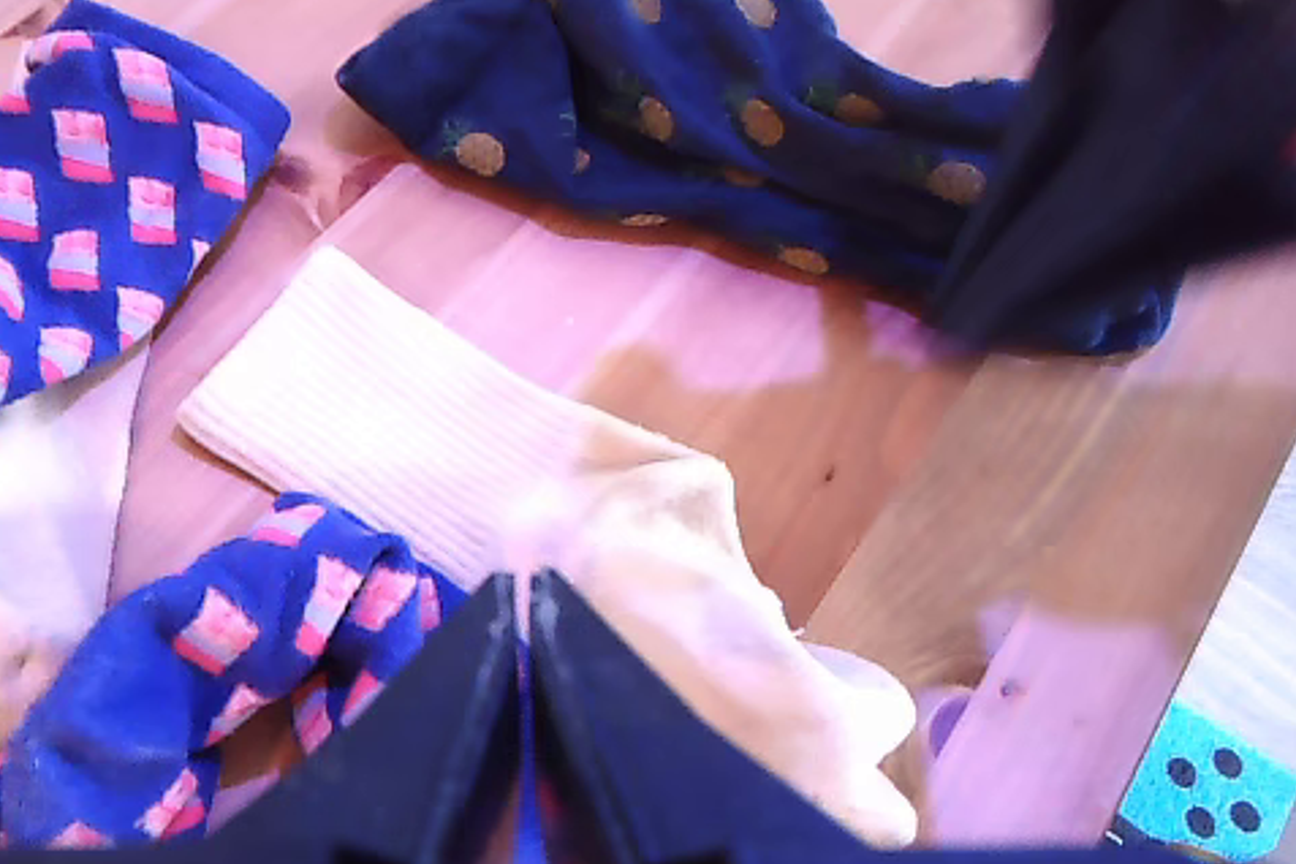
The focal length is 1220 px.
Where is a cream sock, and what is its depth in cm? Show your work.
Location: (346, 398)
Edge pixels: (250, 329), (912, 721)
Apparent span = √((912 - 250)² + (721 - 329)²) = 769 px
Real span ≈ 20.4 cm
Depth = focal length · real span / apparent span = 1220 · 20.4 / 769 = 32.4 cm
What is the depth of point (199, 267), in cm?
38.2
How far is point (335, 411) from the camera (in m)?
0.353
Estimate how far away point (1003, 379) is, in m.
0.376
